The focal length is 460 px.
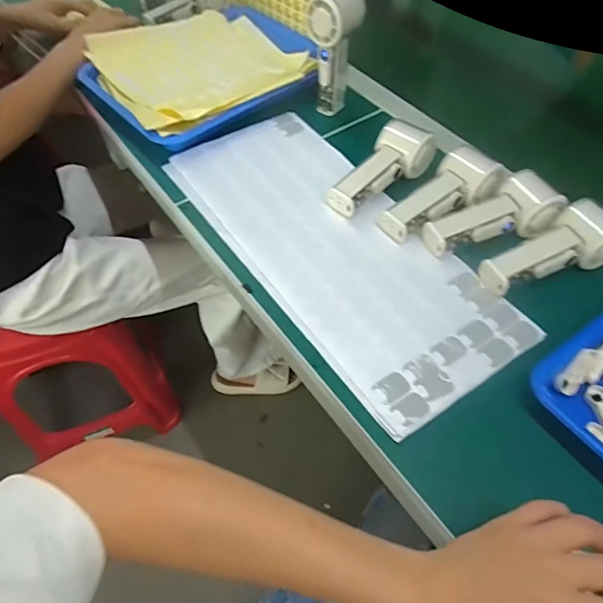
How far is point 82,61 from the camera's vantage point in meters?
0.703

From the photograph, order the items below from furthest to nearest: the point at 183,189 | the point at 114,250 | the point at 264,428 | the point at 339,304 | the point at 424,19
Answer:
the point at 424,19, the point at 264,428, the point at 114,250, the point at 183,189, the point at 339,304

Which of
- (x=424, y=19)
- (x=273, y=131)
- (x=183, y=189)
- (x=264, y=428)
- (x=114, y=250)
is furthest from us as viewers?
(x=424, y=19)

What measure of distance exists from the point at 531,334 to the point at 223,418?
0.895 m

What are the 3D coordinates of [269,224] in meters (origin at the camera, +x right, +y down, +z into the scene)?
(-0.040, -0.093, 0.564)

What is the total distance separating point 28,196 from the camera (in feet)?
2.439

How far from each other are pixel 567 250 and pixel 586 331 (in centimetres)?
9.4

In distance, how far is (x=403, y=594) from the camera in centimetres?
27.9

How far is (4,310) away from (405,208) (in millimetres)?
607

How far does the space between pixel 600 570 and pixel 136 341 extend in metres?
0.897

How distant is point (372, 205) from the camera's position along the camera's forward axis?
0.566 meters

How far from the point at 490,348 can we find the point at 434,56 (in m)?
0.983

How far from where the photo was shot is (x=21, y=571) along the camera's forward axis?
0.661 feet

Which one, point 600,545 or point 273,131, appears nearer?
point 600,545

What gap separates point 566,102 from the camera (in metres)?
1.097

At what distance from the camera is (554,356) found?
17.03 inches

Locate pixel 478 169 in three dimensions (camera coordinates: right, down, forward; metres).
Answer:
(0.203, -0.151, 0.539)

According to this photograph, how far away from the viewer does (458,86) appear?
46.17 inches

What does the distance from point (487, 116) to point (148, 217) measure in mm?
860

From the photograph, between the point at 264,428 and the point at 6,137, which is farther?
the point at 264,428

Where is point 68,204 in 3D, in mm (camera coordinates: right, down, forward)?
(-429, -176, 847)

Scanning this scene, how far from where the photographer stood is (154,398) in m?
1.066

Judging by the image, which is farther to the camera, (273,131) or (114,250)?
(114,250)
